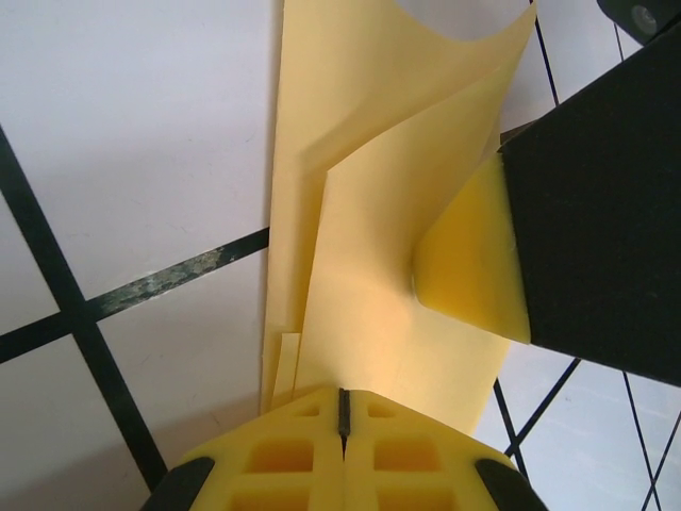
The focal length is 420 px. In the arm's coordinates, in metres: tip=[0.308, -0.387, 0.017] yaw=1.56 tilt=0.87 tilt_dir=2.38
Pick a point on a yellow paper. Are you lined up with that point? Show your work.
Yellow paper: at (363, 68)
Where the gripper would land if it went straight down: (325, 405)
Gap right in the image ≈ 0.011 m
Gap up in the image ≈ 0.088 m
Image right, in the arm's axes = (cos(yaw), sin(yaw)) = (cos(1.56), sin(1.56)) = (0.011, 1.000)
Image up, in the arm's axes = (-sin(yaw), cos(yaw)) = (-1.000, 0.011)
Move = gap right · image right + gap up · image up = 0.011 · (0.011, 1.000) + 0.088 · (-1.000, 0.011) = (-0.088, 0.012) m
New position = tip + move = (0.308, -0.387) + (-0.088, 0.012) = (0.220, -0.375) m
Length of the move = √((-0.088)² + 0.012²) = 0.089 m
Lined up (within 0.02 m)? 0.089 ≥ 0.02, so no
